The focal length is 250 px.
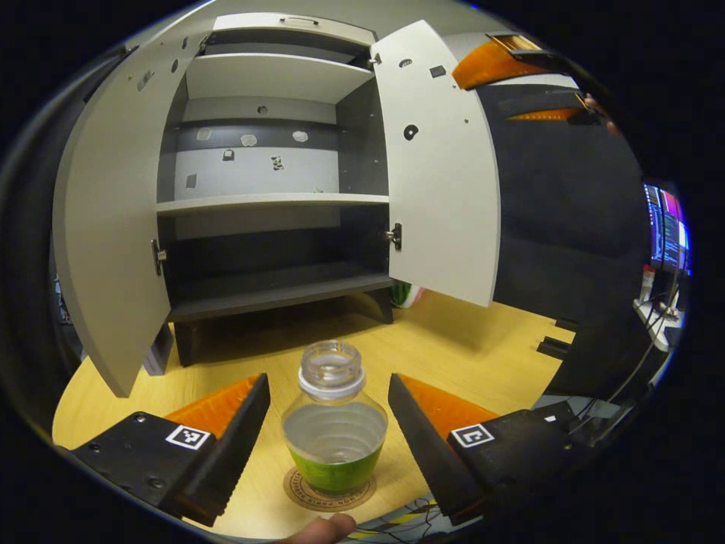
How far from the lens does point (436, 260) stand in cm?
45.9

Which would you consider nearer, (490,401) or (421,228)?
(490,401)

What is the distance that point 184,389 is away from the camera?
12.19 inches

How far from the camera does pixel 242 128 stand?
54.5 centimetres

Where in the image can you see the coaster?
[329,495]

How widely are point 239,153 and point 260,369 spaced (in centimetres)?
66.7

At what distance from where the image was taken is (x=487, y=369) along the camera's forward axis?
16.69 inches

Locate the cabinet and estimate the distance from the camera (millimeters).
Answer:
(277, 200), 386 millimeters

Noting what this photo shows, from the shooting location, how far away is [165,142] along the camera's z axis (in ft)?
1.02

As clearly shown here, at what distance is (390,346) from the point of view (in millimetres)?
532

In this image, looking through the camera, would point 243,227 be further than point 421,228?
Yes

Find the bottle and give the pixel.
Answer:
(334,428)

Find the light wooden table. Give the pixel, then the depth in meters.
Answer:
(488, 340), 0.540 meters

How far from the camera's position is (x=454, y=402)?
106 mm

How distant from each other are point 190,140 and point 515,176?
1.17 metres

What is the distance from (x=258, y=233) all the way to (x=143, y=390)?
564 millimetres

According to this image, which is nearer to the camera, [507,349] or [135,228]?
[135,228]

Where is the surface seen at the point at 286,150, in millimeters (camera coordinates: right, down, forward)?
(-223, -436, 642)

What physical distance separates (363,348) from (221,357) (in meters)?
0.32

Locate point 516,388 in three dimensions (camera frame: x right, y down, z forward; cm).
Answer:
(31.5, 25.2, 35.0)

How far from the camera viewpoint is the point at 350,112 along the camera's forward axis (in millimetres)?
620
